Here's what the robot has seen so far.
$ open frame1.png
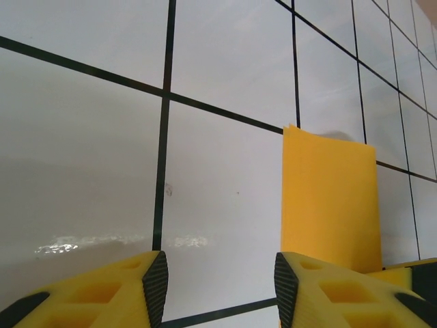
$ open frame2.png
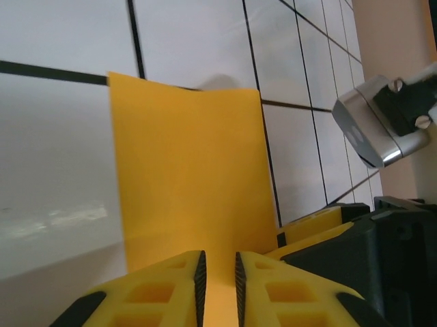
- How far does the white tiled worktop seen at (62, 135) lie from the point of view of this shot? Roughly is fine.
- 0.09 m
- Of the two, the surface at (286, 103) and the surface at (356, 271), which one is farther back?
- the surface at (286, 103)
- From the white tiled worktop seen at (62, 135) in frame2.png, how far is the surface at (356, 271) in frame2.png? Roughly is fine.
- 0.12 m
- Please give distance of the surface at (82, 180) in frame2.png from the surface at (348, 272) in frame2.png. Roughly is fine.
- 0.11 m
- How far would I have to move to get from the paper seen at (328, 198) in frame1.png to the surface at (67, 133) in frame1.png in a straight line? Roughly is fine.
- 0.17 m
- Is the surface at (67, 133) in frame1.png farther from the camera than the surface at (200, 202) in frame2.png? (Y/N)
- N
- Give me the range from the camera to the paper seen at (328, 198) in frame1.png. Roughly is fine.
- 0.19 m
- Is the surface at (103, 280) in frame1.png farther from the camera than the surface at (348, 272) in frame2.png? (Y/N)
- N
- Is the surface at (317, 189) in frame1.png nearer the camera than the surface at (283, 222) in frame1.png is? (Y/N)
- N
